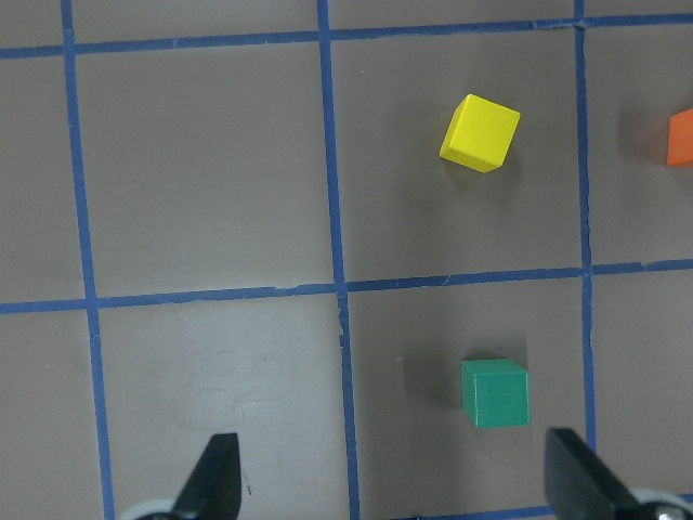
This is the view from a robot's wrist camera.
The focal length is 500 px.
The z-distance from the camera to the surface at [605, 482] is 11 cm.
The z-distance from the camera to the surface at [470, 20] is 48 cm.
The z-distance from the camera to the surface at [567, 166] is 49 cm.
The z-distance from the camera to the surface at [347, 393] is 49 cm.
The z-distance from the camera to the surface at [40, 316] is 48 cm.
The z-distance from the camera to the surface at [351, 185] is 48 cm.
